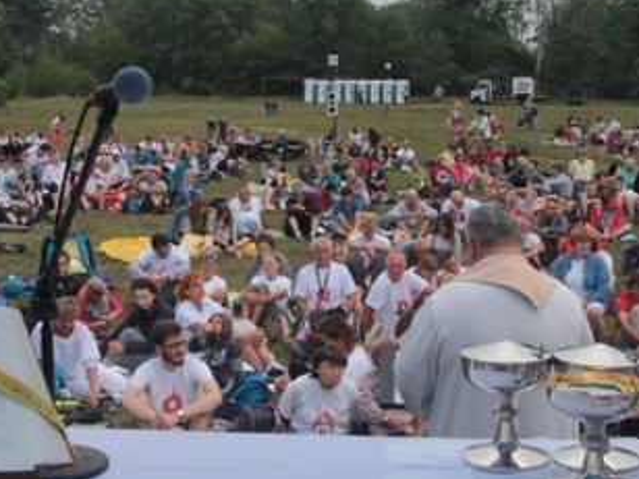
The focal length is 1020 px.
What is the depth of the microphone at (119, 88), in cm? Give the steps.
Opposite edges: (95, 90), (152, 89)
Real size across the line of sight ≈ 12.9 cm
Apparent size = √((152 − 95)² + (90 − 89)²) = 57 px
Distance from the camera = focal length × real size / apparent size = 1020 × 12.9 / 57 = 230.8 cm
